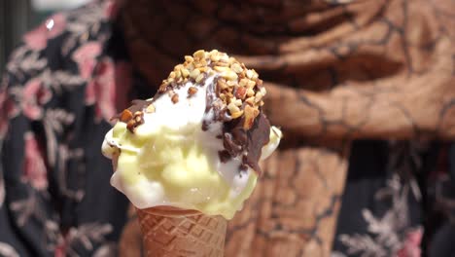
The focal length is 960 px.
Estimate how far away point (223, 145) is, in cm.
48.0
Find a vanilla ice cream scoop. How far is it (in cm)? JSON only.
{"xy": [193, 138], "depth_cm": 48.0}
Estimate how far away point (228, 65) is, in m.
0.497
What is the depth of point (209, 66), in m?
0.497
